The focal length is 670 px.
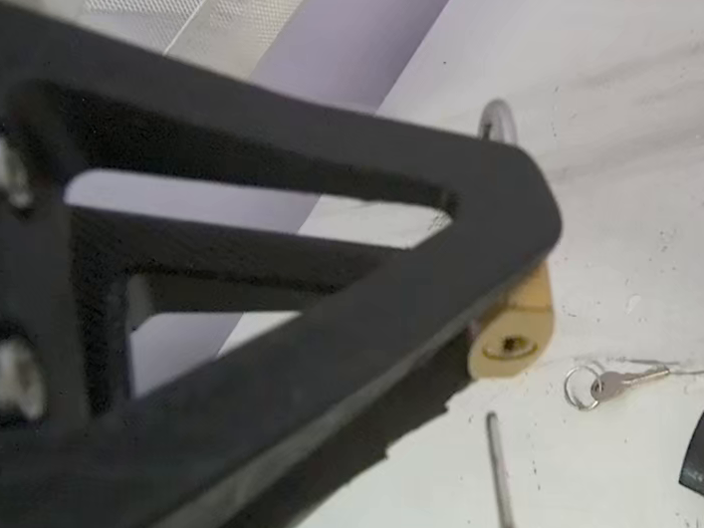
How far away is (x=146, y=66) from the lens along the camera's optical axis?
85 mm

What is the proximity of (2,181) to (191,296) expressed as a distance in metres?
0.04

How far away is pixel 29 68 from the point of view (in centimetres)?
8.0

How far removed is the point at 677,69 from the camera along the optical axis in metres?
0.37

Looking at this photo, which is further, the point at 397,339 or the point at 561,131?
the point at 561,131

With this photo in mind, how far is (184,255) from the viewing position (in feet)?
0.36

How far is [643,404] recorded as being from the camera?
0.977ft

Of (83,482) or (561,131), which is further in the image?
(561,131)

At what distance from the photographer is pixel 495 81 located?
0.50m

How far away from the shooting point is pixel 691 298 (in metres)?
0.30

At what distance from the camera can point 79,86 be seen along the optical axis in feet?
0.27

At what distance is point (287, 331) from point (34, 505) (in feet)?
0.08

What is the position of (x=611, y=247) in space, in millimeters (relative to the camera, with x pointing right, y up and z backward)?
(144, 8, -350)

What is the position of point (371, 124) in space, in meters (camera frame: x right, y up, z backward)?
(0.003, 0.017, -0.090)

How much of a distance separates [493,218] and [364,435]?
0.03 m

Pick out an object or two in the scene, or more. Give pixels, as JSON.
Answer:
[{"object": "silver key", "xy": [500, 497]}]

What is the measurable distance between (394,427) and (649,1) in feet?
1.35

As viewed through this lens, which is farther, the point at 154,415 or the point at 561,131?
the point at 561,131
